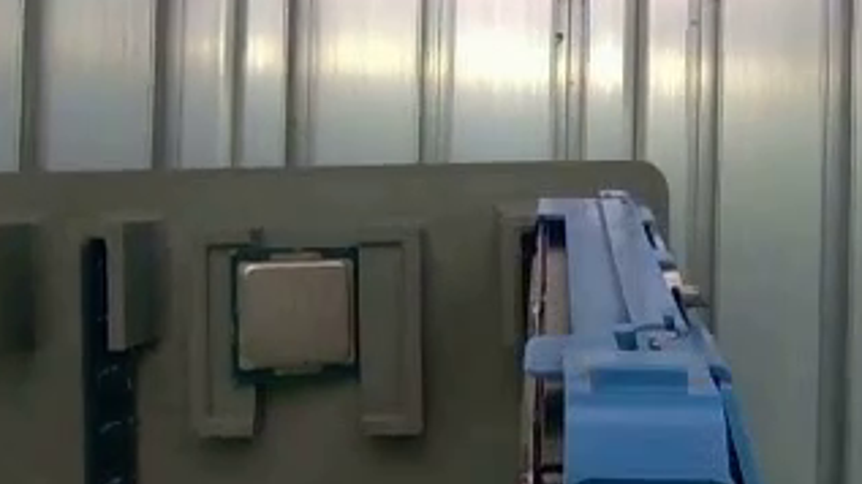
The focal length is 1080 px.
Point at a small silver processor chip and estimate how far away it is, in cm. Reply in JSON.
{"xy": [292, 314], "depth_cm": 30.3}
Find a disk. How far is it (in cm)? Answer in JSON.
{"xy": [626, 433], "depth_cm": 11.1}
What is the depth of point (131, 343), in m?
0.295
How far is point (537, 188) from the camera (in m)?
0.314
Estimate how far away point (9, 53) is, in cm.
32.3
